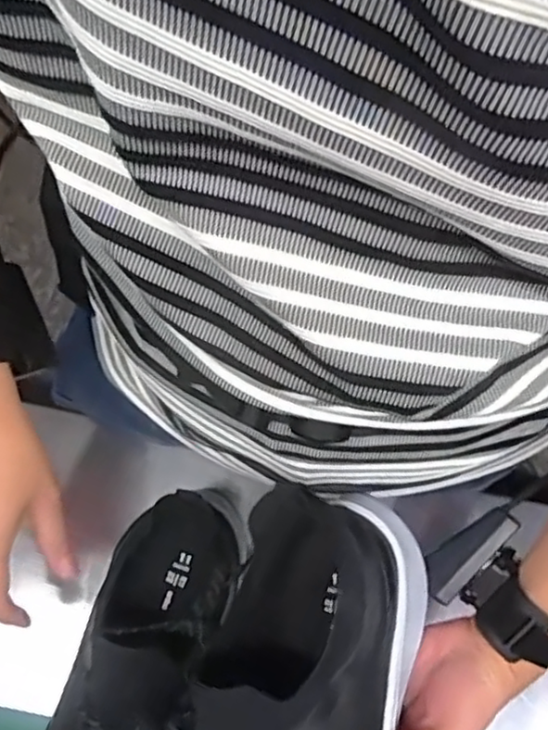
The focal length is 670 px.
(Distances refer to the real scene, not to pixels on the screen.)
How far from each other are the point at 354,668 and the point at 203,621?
106 mm

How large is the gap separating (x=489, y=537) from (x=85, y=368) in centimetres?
33.9

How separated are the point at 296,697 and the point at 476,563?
0.481ft

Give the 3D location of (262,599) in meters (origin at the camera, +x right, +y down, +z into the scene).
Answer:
(-0.007, 0.140, 0.380)

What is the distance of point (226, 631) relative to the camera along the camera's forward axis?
0.354 meters

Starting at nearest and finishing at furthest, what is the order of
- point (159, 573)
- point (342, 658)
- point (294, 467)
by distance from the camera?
point (342, 658)
point (294, 467)
point (159, 573)

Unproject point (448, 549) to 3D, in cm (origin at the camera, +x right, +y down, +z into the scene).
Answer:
(10.9, 11.7, 40.8)

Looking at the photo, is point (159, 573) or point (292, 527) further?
point (159, 573)

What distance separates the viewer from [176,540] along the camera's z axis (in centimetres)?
49.4

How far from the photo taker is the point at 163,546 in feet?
1.620

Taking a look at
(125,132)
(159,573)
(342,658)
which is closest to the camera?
(125,132)

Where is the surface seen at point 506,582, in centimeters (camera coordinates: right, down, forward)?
(13.9, 13.0, 38.4)

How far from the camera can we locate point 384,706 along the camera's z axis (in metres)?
0.350

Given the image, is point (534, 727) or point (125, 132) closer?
point (125, 132)

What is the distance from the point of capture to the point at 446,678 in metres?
0.373

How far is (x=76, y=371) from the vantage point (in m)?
0.558

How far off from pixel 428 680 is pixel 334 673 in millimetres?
88

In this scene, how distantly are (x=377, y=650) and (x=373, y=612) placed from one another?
0.079ft

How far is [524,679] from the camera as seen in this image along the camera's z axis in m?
0.368

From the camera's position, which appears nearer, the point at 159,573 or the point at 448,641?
the point at 448,641

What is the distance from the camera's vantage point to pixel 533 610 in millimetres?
358

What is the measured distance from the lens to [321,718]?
1.050 feet

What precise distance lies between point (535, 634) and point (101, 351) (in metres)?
0.343
